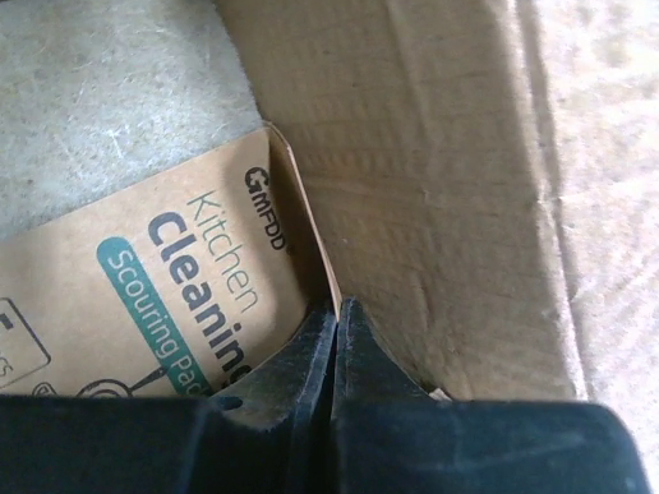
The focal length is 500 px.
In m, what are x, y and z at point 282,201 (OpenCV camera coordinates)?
(-0.013, -0.013, 0.146)

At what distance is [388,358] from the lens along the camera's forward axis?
0.320ft

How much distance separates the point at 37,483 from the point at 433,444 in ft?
0.08

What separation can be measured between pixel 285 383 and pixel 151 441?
0.05 m

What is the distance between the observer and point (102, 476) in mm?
32

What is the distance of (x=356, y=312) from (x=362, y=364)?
0.04 meters

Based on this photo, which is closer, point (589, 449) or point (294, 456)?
point (589, 449)

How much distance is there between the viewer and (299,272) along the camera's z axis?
153 millimetres

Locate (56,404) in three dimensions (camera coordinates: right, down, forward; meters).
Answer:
(-0.019, 0.011, 0.035)

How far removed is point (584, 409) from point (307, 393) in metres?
0.05

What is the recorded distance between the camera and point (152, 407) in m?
0.03

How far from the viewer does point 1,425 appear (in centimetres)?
3.4

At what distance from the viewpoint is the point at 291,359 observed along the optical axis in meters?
0.10

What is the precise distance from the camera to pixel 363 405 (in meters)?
0.03

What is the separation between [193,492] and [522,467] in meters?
0.02

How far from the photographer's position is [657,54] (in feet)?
0.21

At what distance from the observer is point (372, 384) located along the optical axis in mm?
84

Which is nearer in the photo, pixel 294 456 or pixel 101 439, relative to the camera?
pixel 101 439

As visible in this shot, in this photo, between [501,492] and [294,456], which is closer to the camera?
[501,492]

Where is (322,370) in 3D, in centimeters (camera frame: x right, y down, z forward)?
(-0.1, 2.4, 9.6)
